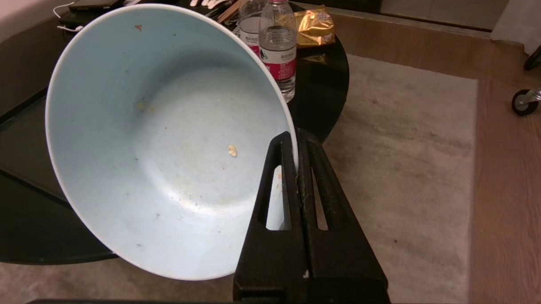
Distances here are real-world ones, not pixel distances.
Determine the distance from pixel (33, 24) to pixel (369, 144).
Answer:
about 1.334 meters
What depth would a depth sensor at the camera report for pixel (514, 236)?
Answer:
about 0.832 meters
is pixel (5, 117) behind pixel (369, 144) depth-wise
Yes or no?
Answer:
no
How far does the camera sit from pixel (84, 236)?
Answer:
about 0.402 meters
Could you work out the distance between pixel (5, 117) and pixel (514, 236)?
Answer:
about 1.315 meters
Between pixel (84, 236) and pixel (3, 118), how far is it?
Answer:
about 0.362 meters
Please tell me the depth of pixel (33, 24) as seen from the camera.
Answer:
about 1.057 meters
